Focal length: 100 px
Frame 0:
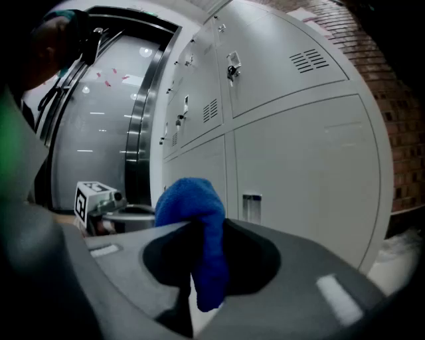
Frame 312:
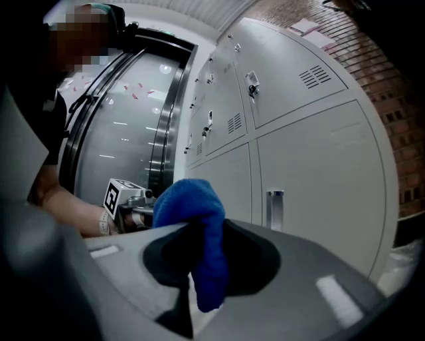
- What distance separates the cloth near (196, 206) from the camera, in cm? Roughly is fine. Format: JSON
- {"estimate_cm": 8}
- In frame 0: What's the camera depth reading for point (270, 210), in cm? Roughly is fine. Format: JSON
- {"estimate_cm": 16}
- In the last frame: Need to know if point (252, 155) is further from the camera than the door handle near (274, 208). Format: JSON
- {"estimate": true}
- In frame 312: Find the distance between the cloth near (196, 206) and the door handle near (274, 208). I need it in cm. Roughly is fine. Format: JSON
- {"estimate_cm": 20}
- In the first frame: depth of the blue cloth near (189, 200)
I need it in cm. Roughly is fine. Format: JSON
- {"estimate_cm": 8}
